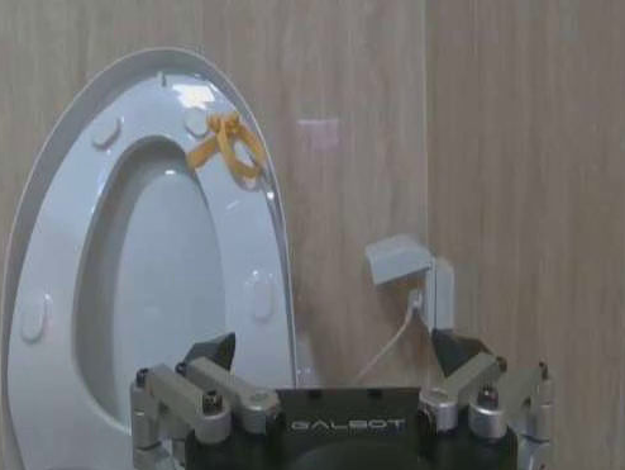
Query: Now find how far the lid seen at (158, 275) is from the surface at (547, 202). Tell me briefly.
Result: Around 20.5 inches.
Query: What's the camera's distance to the lid seen at (158, 275)? Tell me briefly.
Result: About 23.8 inches.
Query: distance from camera to the surface at (365, 27)? Tell me briefly.
Result: 33.4 inches from the camera.
Query: Which is at less depth: the surface at (453, 75) or the surface at (1, 24)? Tell me briefly.
Result: The surface at (453, 75).
Query: Give me the depth of the surface at (619, 240). Answer in a sentence.
Result: It's roughly 14.2 inches from the lens.
Query: dist the surface at (75, 37) to the surface at (453, 75)? Tell me briefly.
Result: Just about 29.4 inches.
Query: Which one is more in the foreground, the surface at (198, 209) or the surface at (547, 202)? Tell me briefly.
Result: The surface at (547, 202), I think.
Query: Is the gap between the camera and the surface at (75, 37) smaller than 80 inches? Yes or no?
Result: Yes.
